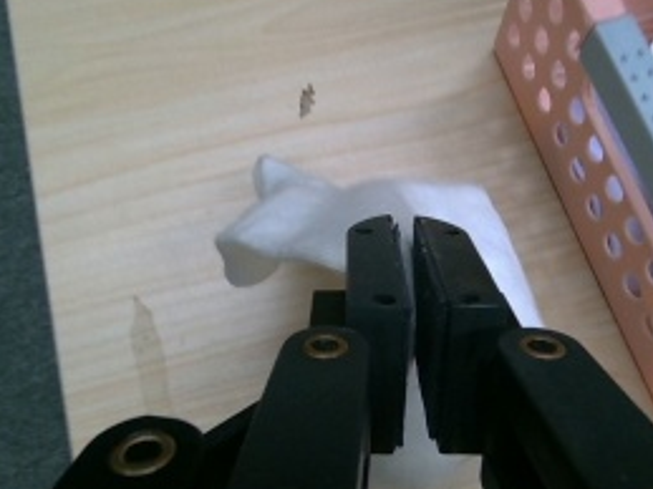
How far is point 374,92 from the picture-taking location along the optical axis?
23.1 cm

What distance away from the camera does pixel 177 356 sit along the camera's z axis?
7.75 inches

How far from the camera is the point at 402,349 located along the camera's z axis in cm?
8.3

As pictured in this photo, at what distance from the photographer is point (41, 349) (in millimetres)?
832

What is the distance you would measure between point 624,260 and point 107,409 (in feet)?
0.601

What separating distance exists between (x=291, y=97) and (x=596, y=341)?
0.506 feet

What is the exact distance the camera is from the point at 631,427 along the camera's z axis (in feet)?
0.189

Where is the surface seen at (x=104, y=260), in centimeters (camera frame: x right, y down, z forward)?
(-8.2, 0.6, 20.9)

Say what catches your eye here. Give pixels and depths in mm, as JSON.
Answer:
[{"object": "pink basket", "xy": [573, 202], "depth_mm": 200}, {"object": "white sock", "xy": [296, 223], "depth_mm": 166}]

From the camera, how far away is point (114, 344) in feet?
0.652

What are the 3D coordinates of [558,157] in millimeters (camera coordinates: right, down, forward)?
(88, -33, 201)

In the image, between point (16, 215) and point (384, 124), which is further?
point (16, 215)

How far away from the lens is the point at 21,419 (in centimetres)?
80.1

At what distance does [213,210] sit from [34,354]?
748mm

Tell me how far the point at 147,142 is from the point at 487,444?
18.7cm

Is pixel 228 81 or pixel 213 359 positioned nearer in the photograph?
pixel 213 359

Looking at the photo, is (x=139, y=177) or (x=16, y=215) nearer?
(x=139, y=177)

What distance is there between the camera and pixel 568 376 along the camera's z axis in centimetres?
6.7
